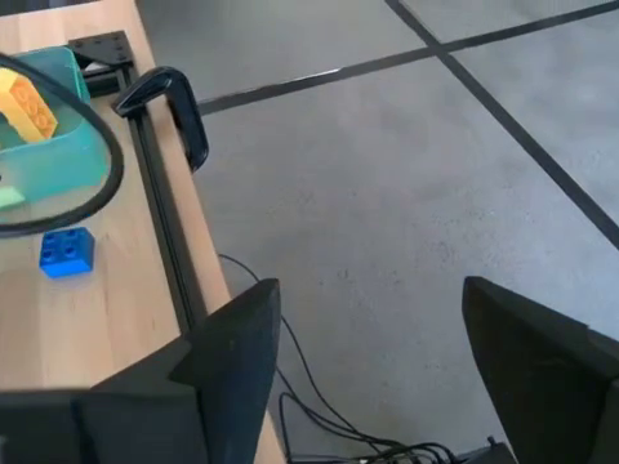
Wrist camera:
Let me know the depth of the point at (x=329, y=228).
Options: 1.28 metres | 2.11 metres | 0.78 metres
1.28 metres
From where this photo was taken, how far away is the point at (x=218, y=286)?
Options: 0.16 metres | 0.03 metres | 0.07 metres | 0.33 metres
0.33 metres
Tell me the distance from the viewpoint to the point at (x=396, y=85).
Options: 3.21 metres | 1.64 metres | 12.33 metres | 6.29 metres
1.64 metres
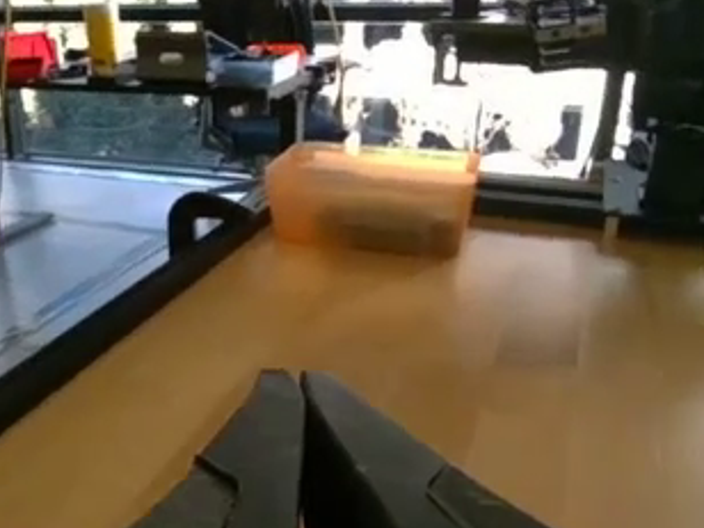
Let me know the depth of the point at (x=437, y=72).
Options: 1.31 metres | 5.18 metres | 2.60 metres
1.31 metres
From where this photo was taken, how far away is the point at (x=492, y=387)?
Options: 0.47 metres | 0.79 metres
0.47 metres
Tell me the distance from the viewpoint to the point at (x=211, y=392).
Options: 0.91 metres | 0.45 metres
0.45 metres
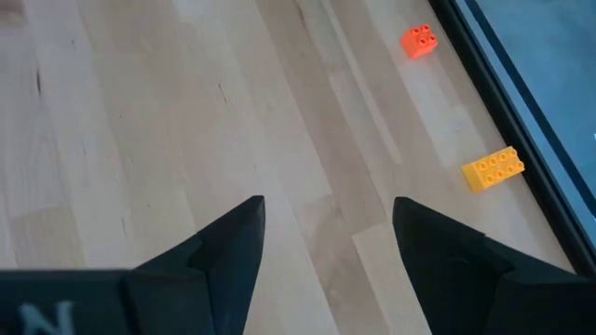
Let me know the depth of the point at (x=234, y=202).
Options: 0.30 metres | 1.11 metres | 0.15 metres | 0.57 metres
0.30 metres
From where this photo was taken, how far away is the point at (x=477, y=79)?
Options: 0.20 metres | 0.40 metres
0.40 metres
Tell me the distance from the viewpoint to the point at (x=66, y=191).
Options: 0.27 metres | 0.56 metres | 0.06 metres | 0.13 metres
0.27 metres
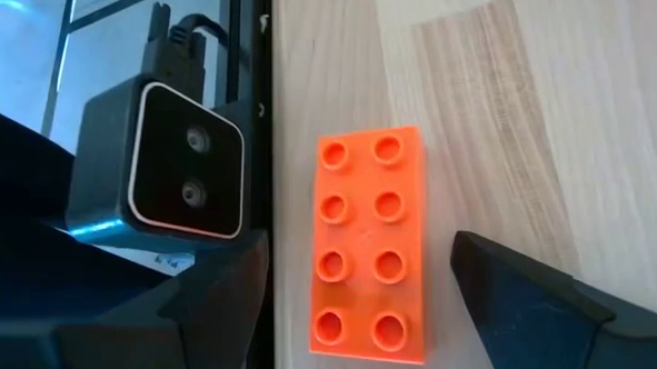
Let me know the depth of the point at (x=461, y=28).
Options: 0.13 metres | 0.26 metres
0.13 metres
From where this photo was taken, how far away is the point at (x=191, y=293)?
Options: 0.04 metres | 0.02 metres | 0.07 metres | 0.11 metres
0.07 metres
Tell me the distance from the viewpoint to the point at (x=337, y=197).
Options: 0.11 metres | 0.06 metres
0.11 metres
